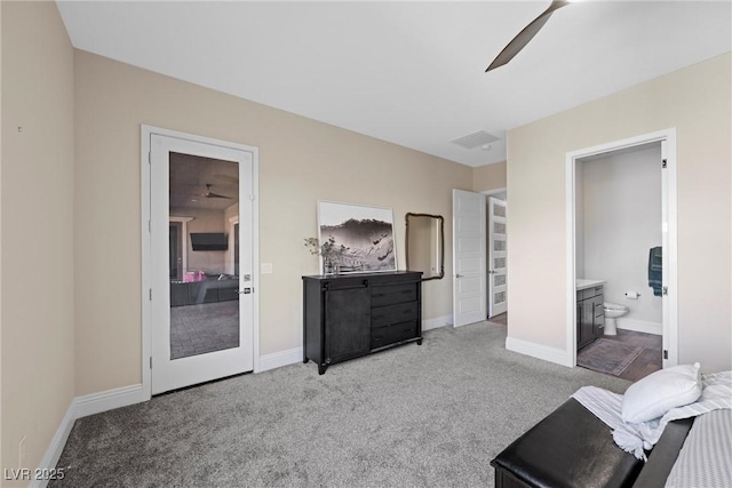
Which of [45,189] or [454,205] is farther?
[454,205]

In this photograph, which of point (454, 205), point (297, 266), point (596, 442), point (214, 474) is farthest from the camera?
point (454, 205)

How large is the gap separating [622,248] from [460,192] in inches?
109

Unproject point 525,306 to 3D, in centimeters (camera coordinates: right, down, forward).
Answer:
(197, 78, 380)

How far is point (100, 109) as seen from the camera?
2.46 meters

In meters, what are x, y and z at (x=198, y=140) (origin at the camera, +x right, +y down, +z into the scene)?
(-1.59, -0.99, 2.91)

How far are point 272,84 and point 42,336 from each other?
253cm

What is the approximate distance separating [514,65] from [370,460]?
126 inches

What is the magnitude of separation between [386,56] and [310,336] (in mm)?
2804

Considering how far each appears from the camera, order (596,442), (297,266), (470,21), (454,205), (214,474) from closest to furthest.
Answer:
1. (596,442)
2. (214,474)
3. (470,21)
4. (297,266)
5. (454,205)

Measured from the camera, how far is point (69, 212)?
2.23 m

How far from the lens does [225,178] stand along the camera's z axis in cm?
310

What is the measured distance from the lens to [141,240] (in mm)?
2607

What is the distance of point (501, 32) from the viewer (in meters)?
2.22

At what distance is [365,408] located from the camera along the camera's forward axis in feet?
8.13

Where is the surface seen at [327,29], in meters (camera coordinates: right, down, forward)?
(-0.27, -1.53, 2.20)

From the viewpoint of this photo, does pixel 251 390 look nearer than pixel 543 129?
Yes

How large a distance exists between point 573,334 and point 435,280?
2.02m

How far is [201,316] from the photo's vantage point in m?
2.93

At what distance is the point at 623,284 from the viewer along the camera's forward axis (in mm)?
5004

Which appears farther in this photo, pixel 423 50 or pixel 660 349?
pixel 660 349

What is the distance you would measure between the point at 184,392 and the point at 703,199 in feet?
15.7

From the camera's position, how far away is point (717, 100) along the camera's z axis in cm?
255
